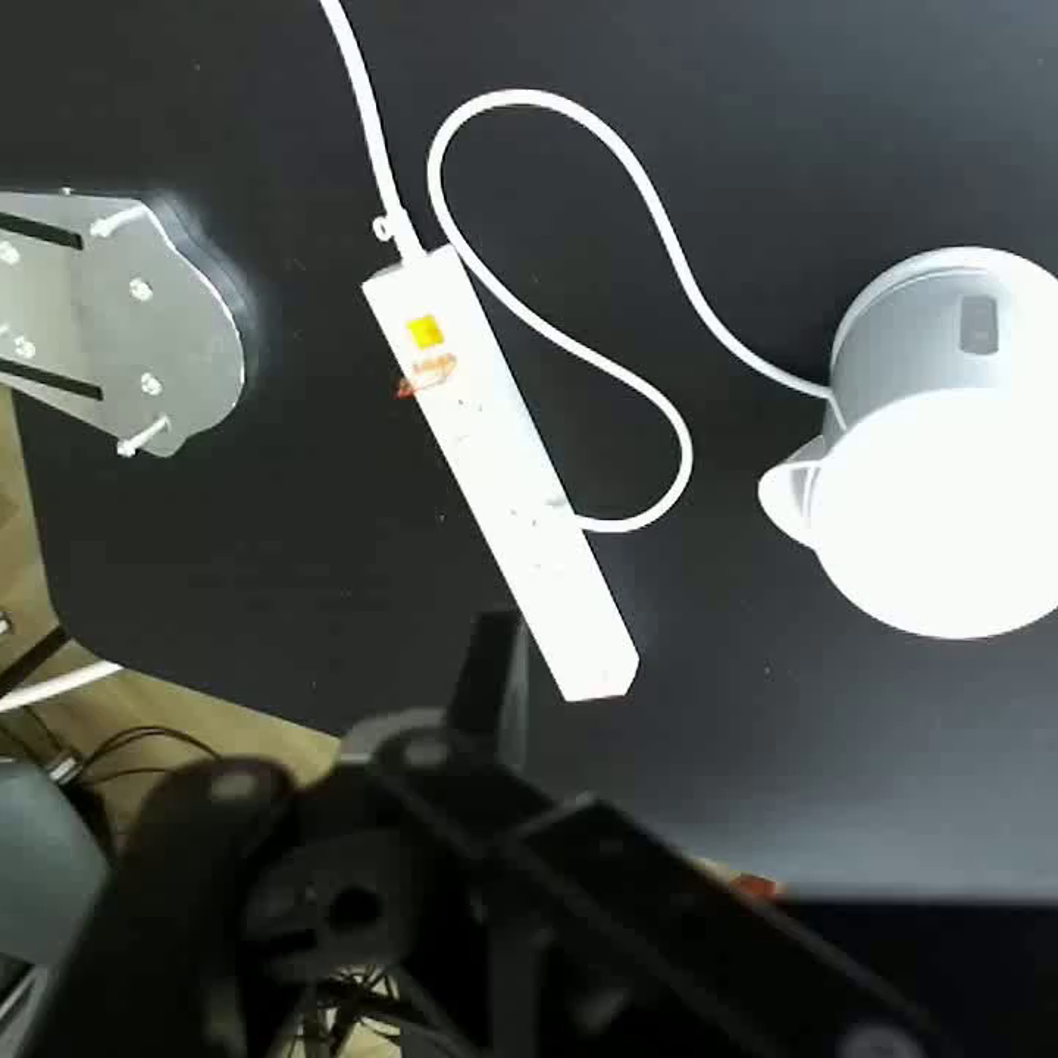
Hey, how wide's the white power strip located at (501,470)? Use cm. I'd say 6.0 centimetres.
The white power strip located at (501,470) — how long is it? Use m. Around 0.329 metres, longest side.
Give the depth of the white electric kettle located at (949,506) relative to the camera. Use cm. Approximately 45.8 centimetres.
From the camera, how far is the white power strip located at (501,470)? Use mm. Somewhere near 693 millimetres.
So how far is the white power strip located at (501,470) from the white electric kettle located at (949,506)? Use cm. About 32.0 centimetres.
